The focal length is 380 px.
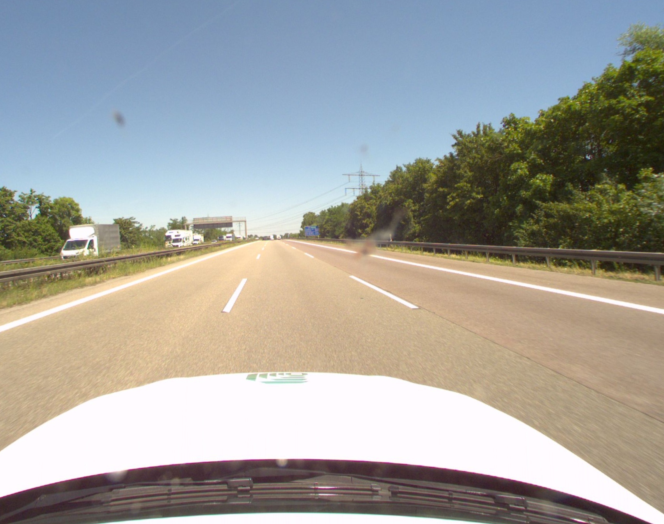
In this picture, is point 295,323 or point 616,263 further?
point 616,263

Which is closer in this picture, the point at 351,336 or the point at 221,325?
the point at 351,336

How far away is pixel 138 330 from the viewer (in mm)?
5900

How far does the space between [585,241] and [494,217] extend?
24.5ft

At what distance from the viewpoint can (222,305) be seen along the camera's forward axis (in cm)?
824

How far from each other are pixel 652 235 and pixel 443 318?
1226 cm

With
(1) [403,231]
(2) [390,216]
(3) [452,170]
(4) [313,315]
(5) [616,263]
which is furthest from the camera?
(2) [390,216]

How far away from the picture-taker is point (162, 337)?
18.3 ft

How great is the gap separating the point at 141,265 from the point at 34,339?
14.9m

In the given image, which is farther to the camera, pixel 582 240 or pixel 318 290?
pixel 582 240

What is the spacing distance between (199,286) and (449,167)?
2269 cm

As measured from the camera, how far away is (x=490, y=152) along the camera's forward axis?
2682cm

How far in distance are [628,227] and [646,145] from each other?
6.51 metres

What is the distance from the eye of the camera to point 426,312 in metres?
7.48

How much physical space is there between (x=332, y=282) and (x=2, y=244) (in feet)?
158

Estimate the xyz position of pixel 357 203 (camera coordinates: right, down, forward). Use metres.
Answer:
(3.58, -8.96, 59.11)

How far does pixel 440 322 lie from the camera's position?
263 inches

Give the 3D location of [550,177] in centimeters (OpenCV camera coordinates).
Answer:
(1098, -440, 2118)

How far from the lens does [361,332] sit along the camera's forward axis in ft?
19.8

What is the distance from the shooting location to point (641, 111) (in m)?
18.0

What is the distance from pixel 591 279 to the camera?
12047 mm

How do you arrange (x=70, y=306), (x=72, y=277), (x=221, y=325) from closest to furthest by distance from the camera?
(x=221, y=325), (x=70, y=306), (x=72, y=277)

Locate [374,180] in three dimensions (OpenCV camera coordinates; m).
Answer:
(6.38, -12.92, 61.22)
